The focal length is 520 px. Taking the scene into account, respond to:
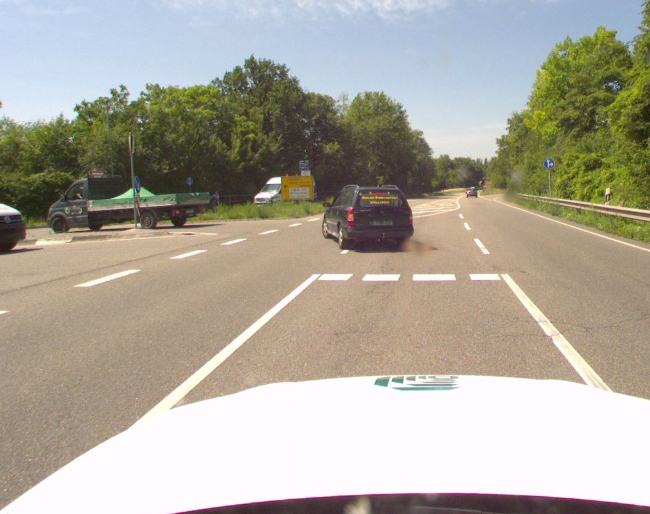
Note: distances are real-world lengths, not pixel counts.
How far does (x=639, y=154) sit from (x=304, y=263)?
45.0ft

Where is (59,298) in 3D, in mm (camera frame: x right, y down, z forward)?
(-3494, 497, 7824)

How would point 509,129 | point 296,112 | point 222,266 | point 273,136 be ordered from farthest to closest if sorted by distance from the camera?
point 509,129, point 296,112, point 273,136, point 222,266

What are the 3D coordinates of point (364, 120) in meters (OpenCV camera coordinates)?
(6.03, -19.97, 74.83)

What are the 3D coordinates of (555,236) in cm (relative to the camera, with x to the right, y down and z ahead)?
(637, -50, 1347)

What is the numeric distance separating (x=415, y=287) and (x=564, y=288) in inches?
83.9

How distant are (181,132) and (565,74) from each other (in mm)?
29281

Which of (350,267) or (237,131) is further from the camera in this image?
(237,131)

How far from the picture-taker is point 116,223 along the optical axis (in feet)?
82.2

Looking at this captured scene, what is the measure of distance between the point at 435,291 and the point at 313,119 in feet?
184

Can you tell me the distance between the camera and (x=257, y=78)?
179 feet

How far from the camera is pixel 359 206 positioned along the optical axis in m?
11.3

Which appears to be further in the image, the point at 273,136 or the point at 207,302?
the point at 273,136

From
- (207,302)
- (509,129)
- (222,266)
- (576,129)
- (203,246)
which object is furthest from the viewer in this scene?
(509,129)

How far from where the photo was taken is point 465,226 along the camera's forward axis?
57.2ft

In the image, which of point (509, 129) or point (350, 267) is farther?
point (509, 129)

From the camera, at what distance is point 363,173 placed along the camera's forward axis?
225ft

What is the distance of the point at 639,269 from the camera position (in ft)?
26.7

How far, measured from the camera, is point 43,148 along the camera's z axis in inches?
1489

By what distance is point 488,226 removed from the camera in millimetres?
17249

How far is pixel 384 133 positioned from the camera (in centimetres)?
7069

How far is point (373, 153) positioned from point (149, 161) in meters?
35.3

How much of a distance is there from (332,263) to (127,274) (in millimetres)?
3540
